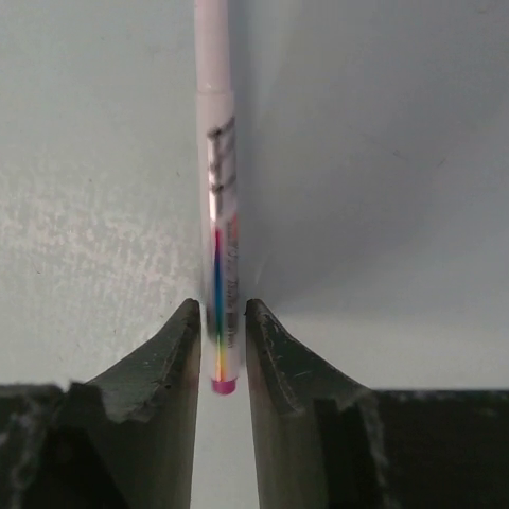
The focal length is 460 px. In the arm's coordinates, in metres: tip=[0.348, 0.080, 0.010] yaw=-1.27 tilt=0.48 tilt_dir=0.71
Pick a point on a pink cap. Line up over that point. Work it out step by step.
Pink cap: pixel (224, 387)
Where the gripper would land: (221, 309)
Gap right in the picture ≈ 0.000 m
Gap up in the picture ≈ -0.034 m
Picture right, in the arm's axes = (cos(yaw), sin(yaw)) = (cos(-1.27), sin(-1.27)) = (0.296, -0.955)
Picture up, in the arm's axes = (-sin(yaw), cos(yaw)) = (0.955, 0.296)
Move = gap right * picture right + gap up * picture up = 0.000 * (0.296, -0.955) + (-0.034) * (0.955, 0.296) = (-0.032, -0.010) m
Goal = tip + move = (0.348, 0.080) + (-0.032, -0.010) = (0.316, 0.070) m
Length of the move = sqrt((-0.032)^2 + (-0.010)^2) = 0.034 m
Lined up to begin with (within 0.02 m)? 0.034 >= 0.02, so no
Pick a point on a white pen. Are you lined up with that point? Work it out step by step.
White pen: pixel (211, 42)
Where the gripper would land: (221, 309)
Gap right in the picture ≈ 0.000 m
Gap up in the picture ≈ 0.080 m
Picture right, in the arm's axes = (cos(yaw), sin(yaw)) = (cos(-1.27), sin(-1.27)) = (0.296, -0.955)
Picture up, in the arm's axes = (-sin(yaw), cos(yaw)) = (0.955, 0.296)
Move = gap right * picture right + gap up * picture up = 0.000 * (0.296, -0.955) + 0.080 * (0.955, 0.296) = (0.076, 0.024) m
Goal = tip + move = (0.348, 0.080) + (0.076, 0.024) = (0.424, 0.104) m
Length of the move = sqrt(0.076^2 + 0.024^2) = 0.080 m
Lined up (within 0.02 m)? 0.080 >= 0.02, so no
